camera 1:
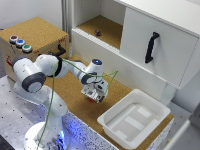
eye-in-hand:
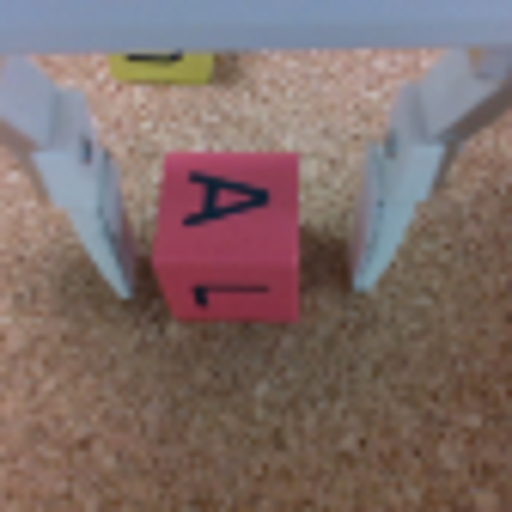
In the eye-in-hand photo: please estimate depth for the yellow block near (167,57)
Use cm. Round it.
22 cm
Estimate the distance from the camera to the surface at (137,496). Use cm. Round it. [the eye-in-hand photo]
16 cm
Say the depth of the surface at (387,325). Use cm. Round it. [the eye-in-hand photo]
18 cm
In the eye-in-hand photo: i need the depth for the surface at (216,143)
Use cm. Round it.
22 cm
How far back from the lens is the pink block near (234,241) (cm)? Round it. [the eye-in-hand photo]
16 cm
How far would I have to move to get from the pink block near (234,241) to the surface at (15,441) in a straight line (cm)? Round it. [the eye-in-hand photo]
8 cm
